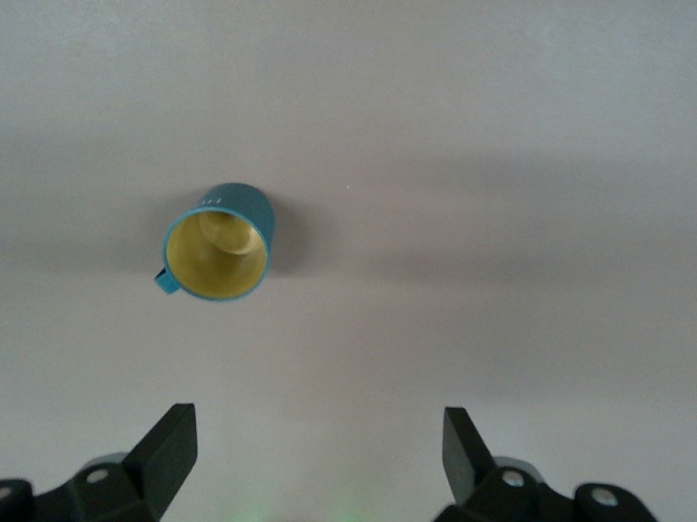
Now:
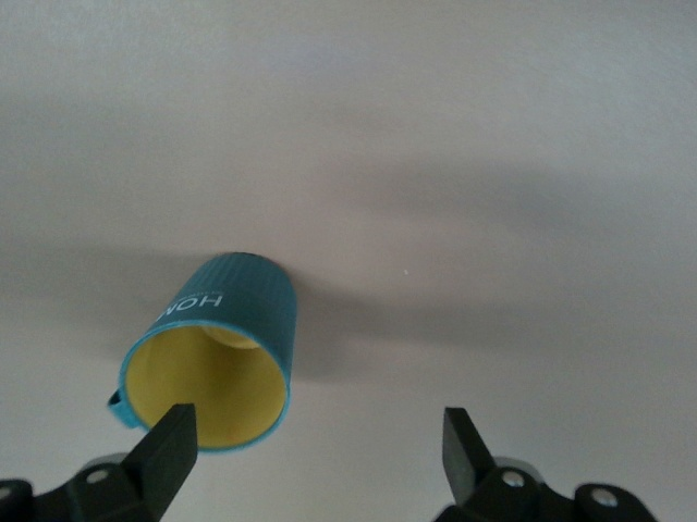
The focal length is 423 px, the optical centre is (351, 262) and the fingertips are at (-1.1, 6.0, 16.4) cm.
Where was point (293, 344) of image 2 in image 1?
[272, 233]
